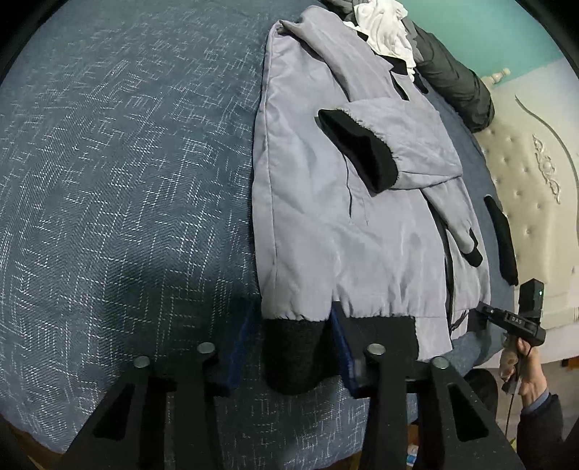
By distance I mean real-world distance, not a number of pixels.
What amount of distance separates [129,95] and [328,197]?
166 mm

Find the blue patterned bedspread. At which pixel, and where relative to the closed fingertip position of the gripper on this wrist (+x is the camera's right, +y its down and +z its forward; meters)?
[126,180], offset (-0.089, -0.070, -0.038)

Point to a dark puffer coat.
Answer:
(456, 83)

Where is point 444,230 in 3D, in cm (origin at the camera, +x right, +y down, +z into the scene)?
(20.8, -2.0, 24.9)

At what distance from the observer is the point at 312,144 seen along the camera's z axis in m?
0.163

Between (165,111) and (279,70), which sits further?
(279,70)

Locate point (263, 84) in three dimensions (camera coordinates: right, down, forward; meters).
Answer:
(-0.026, -0.147, 0.164)

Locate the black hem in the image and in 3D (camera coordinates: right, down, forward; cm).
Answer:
[293,368], at (0.1, 6.5, 10.4)

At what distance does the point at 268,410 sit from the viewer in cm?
10.3

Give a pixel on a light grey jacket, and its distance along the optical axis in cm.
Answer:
(325, 216), 14.6 cm

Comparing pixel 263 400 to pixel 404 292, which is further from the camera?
pixel 404 292

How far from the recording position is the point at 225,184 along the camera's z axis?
12.7 centimetres

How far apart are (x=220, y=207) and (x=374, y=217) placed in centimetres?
12.3

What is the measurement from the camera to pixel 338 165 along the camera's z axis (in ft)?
0.566

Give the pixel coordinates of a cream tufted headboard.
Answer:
(524, 180)

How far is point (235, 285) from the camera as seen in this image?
0.382ft

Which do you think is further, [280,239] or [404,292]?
[404,292]

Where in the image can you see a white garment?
[383,32]

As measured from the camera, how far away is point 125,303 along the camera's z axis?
82 mm

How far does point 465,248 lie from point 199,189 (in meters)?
0.336

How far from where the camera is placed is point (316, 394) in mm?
118

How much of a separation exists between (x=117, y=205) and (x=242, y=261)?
0.255 feet

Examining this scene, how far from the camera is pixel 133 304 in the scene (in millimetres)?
85
